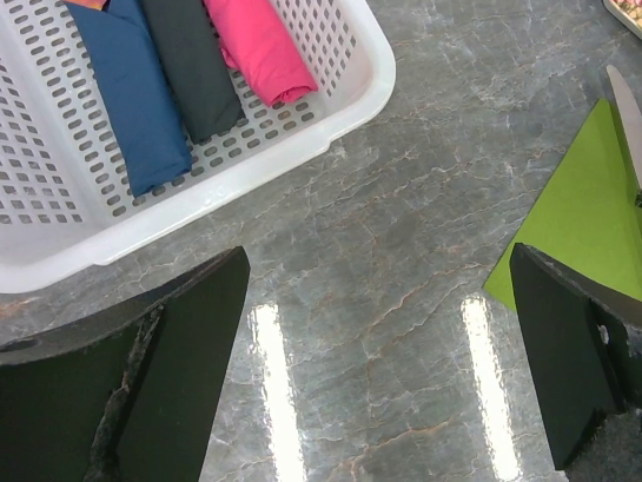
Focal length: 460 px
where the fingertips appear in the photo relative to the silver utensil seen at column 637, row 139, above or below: below
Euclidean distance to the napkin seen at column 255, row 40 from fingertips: 26.2 cm
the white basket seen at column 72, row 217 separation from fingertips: 27.5 cm
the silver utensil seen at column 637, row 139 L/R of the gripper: right
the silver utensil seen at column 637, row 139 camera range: 40.5 cm
